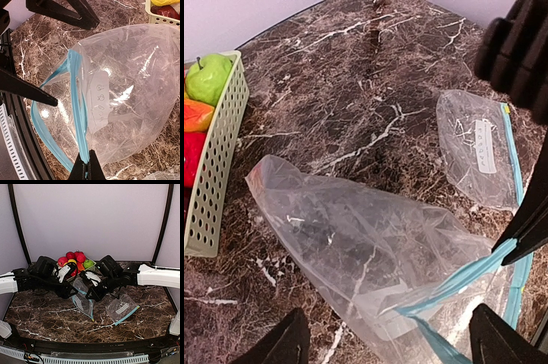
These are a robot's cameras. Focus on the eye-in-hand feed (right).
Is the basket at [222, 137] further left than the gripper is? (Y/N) Y
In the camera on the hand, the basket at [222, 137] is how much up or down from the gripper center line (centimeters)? 2.5cm up
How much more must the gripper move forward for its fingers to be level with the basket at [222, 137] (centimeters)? roughly 22.3cm
